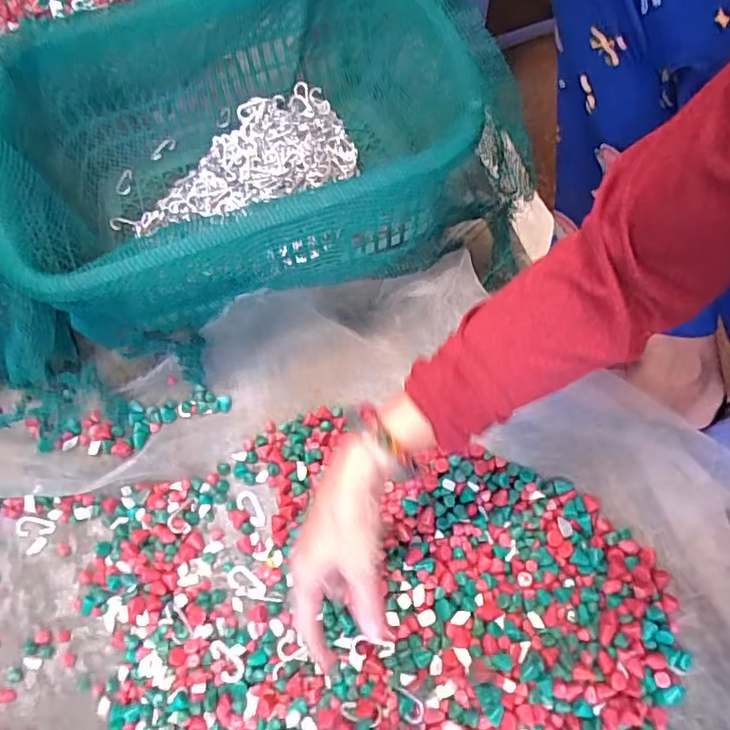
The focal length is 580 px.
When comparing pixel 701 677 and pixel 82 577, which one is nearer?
pixel 701 677

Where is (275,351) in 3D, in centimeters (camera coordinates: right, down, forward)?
(-9.2, -1.3, 59.8)

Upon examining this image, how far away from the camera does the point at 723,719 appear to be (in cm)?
43.6

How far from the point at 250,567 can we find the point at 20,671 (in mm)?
206

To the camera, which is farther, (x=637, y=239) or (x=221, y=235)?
(x=221, y=235)

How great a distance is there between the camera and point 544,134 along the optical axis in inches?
37.33

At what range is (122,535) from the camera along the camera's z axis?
0.535m

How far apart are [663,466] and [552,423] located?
100 mm

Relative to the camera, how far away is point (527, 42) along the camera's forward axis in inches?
39.37

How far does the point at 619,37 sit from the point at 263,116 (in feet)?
1.486

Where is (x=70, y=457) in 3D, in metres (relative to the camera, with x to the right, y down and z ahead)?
(-0.285, 0.089, 0.564)

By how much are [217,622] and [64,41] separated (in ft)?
1.867

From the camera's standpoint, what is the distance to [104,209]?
2.183ft

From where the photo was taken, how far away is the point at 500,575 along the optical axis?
1.627ft

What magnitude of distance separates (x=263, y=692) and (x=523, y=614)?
0.224 meters

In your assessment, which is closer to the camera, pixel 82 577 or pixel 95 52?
pixel 82 577

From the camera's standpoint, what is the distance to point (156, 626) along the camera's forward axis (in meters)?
0.493

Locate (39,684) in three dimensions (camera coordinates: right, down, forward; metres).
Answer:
(-0.275, 0.271, 0.490)

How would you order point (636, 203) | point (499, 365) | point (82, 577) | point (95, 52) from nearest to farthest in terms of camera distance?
point (636, 203), point (499, 365), point (82, 577), point (95, 52)

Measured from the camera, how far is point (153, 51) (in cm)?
62.1

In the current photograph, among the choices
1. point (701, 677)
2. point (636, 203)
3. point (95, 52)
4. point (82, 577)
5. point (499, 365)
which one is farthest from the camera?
point (95, 52)

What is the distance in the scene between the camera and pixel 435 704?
0.445 meters

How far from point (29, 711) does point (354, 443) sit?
0.378 metres
